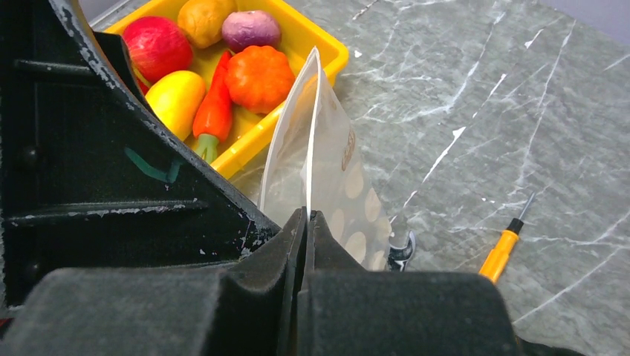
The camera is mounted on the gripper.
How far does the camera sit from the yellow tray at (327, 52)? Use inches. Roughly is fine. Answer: From the viewpoint of this photo, the yellow tray at (327, 52) is 16 inches away.
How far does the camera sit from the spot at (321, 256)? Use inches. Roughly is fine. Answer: From the viewpoint of this photo, the spot at (321, 256) is 4 inches away.
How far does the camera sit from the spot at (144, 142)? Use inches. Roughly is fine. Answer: From the viewpoint of this photo, the spot at (144, 142) is 4 inches away.
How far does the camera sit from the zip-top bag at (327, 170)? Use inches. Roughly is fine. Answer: From the viewpoint of this photo, the zip-top bag at (327, 170) is 7 inches away.
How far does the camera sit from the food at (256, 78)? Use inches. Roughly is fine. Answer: From the viewpoint of this photo, the food at (256, 78) is 15 inches away.
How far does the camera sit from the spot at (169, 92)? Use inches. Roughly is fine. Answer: From the viewpoint of this photo, the spot at (169, 92) is 15 inches away.
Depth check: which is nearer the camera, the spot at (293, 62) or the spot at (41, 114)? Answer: Comparing the spot at (293, 62) and the spot at (41, 114), the smaller distance from the camera belongs to the spot at (41, 114).
